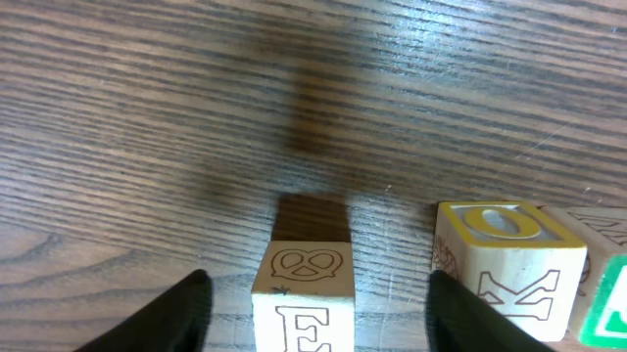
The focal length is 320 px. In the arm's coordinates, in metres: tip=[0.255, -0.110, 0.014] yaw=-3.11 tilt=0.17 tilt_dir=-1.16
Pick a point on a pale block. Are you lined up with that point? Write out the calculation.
Pale block: pixel (304, 286)
Spot straight below the gripper: (311, 288)
Error right in the image ≈ -0.002 m
Error up in the image ≈ 0.003 m
Image right, in the arm's axes = (cos(yaw), sin(yaw)) = (cos(-3.11), sin(-3.11)) = (-1.000, -0.032)
Image up, in the arm's axes = (-sin(yaw), cos(yaw)) = (0.032, -1.000)
Move = error right × image right + error up × image up = -0.002 × (-1.000, -0.032) + 0.003 × (0.032, -1.000) = (0.002, -0.003) m
Target = tip + move = (0.255, -0.110) + (0.002, -0.003) = (0.257, -0.113) m
Distance to move = √(0.002² + (-0.003)²) = 0.004 m
Lined up (within 0.02 m)? 0.004 < 0.02, so yes
